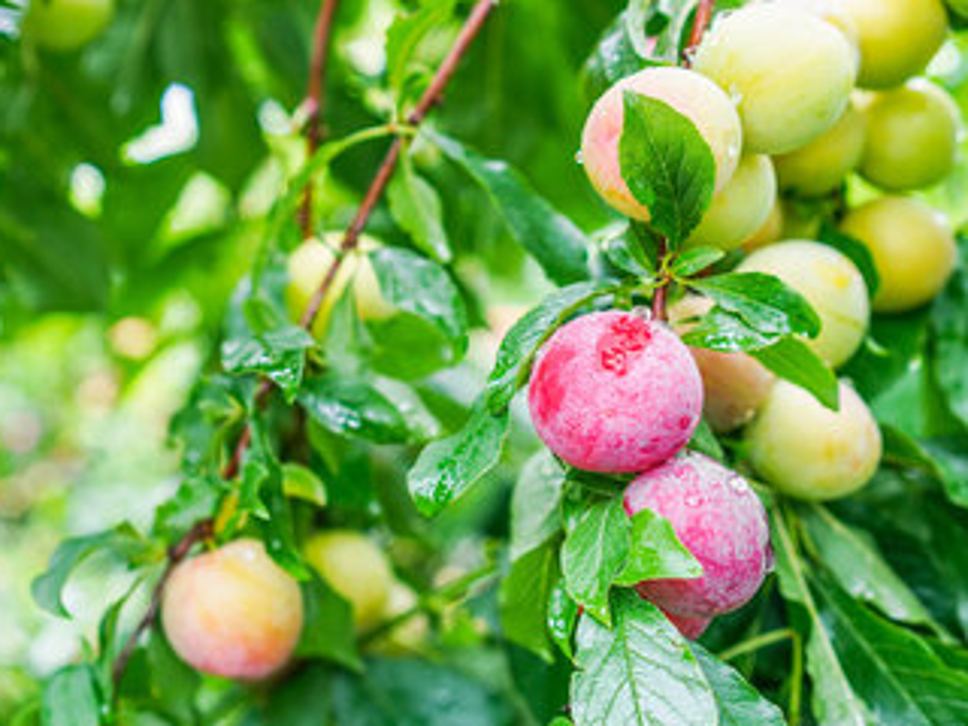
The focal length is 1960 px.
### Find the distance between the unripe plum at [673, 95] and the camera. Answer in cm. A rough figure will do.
41 cm.

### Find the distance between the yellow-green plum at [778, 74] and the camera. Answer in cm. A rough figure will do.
43 cm.

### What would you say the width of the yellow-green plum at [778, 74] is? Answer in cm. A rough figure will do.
3 cm.

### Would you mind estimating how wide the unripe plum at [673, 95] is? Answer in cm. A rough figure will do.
3 cm.

